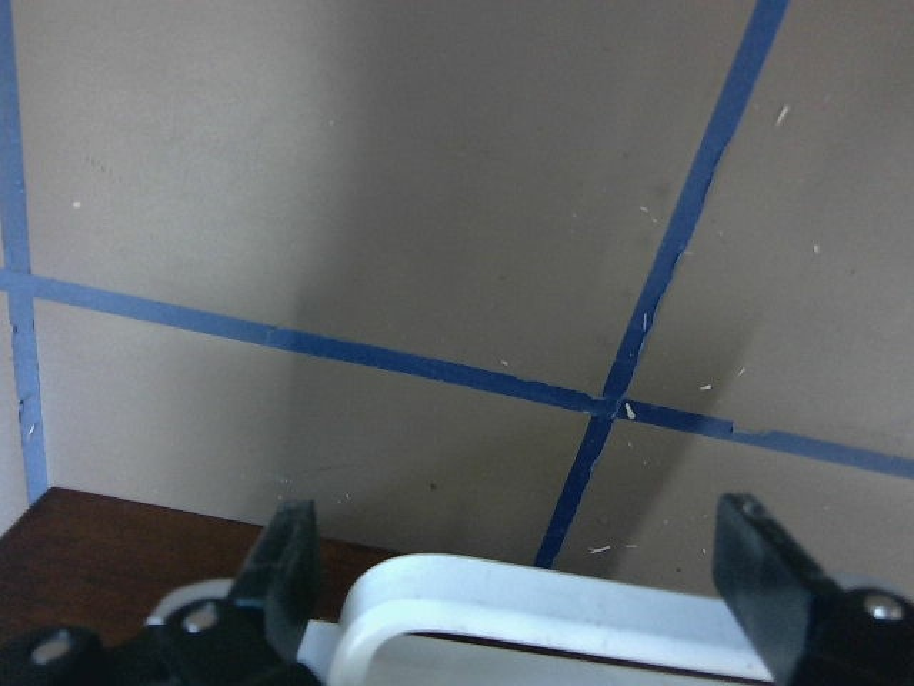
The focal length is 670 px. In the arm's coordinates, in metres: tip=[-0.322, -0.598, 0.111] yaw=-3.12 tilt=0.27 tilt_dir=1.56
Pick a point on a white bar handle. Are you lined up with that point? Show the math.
White bar handle: pixel (571, 608)
Where the gripper would land: (516, 503)
Gap right in the picture ≈ 0.009 m
Gap up in the picture ≈ 0.001 m
Picture right, in the arm's axes = (cos(yaw), sin(yaw)) = (cos(-3.12), sin(-3.12)) = (-1.000, -0.022)
Picture up, in the arm's axes = (-sin(yaw), cos(yaw)) = (0.022, -1.000)
Move = gap right × picture right + gap up × picture up = 0.009 × (-1.000, -0.022) + 0.001 × (0.022, -1.000) = (-0.009, -0.001) m
New position = tip + move = (-0.322, -0.598) + (-0.009, -0.001) = (-0.331, -0.599) m
Length of the move = √((-0.009)² + (-0.001)²) = 0.009 m
Lined up (within 0.02 m)? 0.009 < 0.02, so yes
